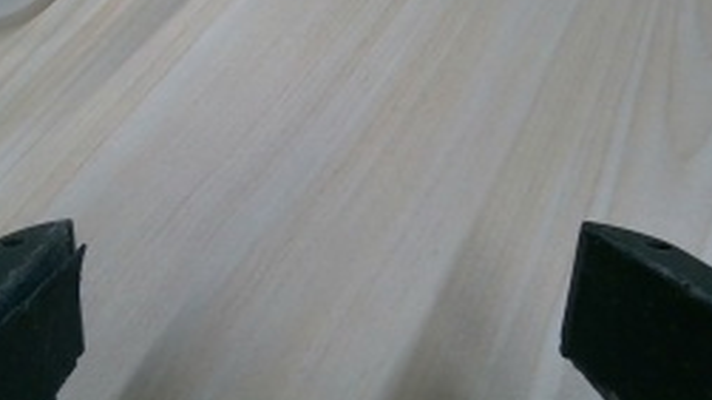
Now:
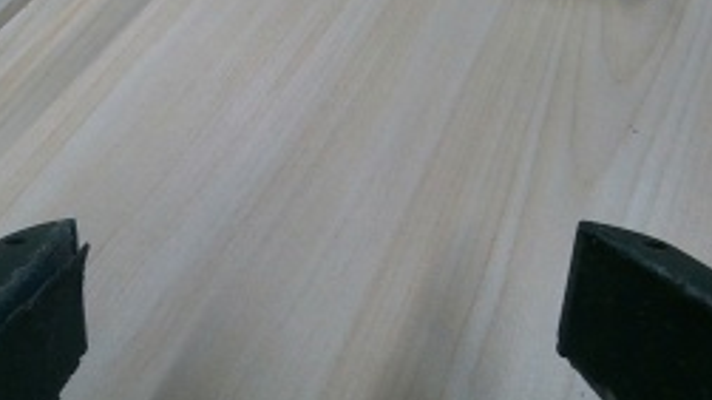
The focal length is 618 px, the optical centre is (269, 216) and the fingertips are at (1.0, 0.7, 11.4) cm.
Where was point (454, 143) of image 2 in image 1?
[547, 110]
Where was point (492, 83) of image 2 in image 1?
[584, 51]
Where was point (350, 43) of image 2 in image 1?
[438, 6]
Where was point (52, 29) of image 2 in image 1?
out of view
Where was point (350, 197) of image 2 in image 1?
[440, 158]
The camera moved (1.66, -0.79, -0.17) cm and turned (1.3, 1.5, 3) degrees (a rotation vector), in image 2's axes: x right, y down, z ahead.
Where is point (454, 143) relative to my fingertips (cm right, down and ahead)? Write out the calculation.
Same point in image 1: (547, 110)
Lens distortion: small
Without the rotation = (547, 110) rotated by (-1.3, -1.5, -3) degrees = (521, 112)
Disparity in x = 521 - 454 = 67 px
Pixels from centre = 521 - 269 = 252 px
Depth = (focal length × move right - pixels from centre × move ahead) / disparity = (618 × 1.66 - 252 × (-0.17)) / 67 = (1025.88 - (-42.84)) / 67 = 1068.72 / 67 = 16.0 cm
Right of the camera = (x - centre x) × depth / focal length = (454 - 269) × 16.0 / 618 = 4.8 cm
Down from the camera = (y - centre y) × depth / focal length = (143 - 216) × 16.0 / 618 = -1.9 cm
Offset = (right, down, depth) - fingertips = (4.8, -1.9, 16.0) - (1.0, 0.7, 11.4) = (3.8, -2.6, 4.6) cm
If I closed now, would that point be between the fingertips? no
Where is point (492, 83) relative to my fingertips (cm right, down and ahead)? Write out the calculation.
Same point in image 1: (584, 51)
Lens distortion: small
Without the rotation = (584, 51) rotated by (-1.3, -1.5, -3) degrees = (554, 52)
Disparity in x = 554 - 492 = 62 px
Pixels from centre = 554 - 269 = 285 px
Depth = (focal length × move right - pixels from centre × move ahead) / disparity = (618 × 1.66 - 285 × (-0.17)) / 62 = (1025.88 - (-48.45)) / 62 = 1074.33 / 62 = 17.3 cm
Right of the camera = (x - centre x) × depth / focal length = (492 - 269) × 17.3 / 618 = 6.2 cm
Down from the camera = (y - centre y) × depth / focal length = (83 - 216) × 17.3 / 618 = -3.7 cm
Offset = (right, down, depth) - fingertips = (6.2, -3.7, 17.3) - (1.0, 0.7, 11.4) = (5.2, -4.4, 5.9) cm
If I closed now, would that point be between the fingertips? no
